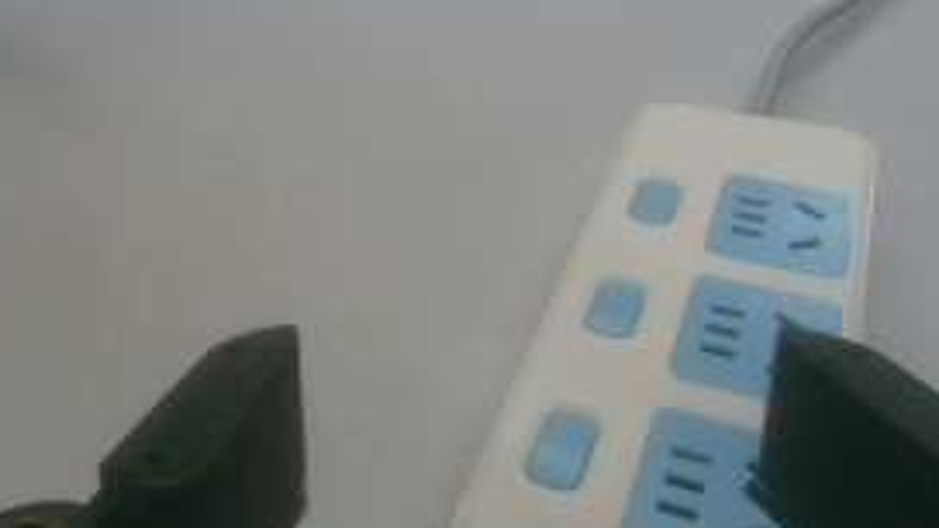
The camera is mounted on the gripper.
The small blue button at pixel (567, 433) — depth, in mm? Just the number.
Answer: 159
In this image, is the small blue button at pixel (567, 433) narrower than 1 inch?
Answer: Yep.
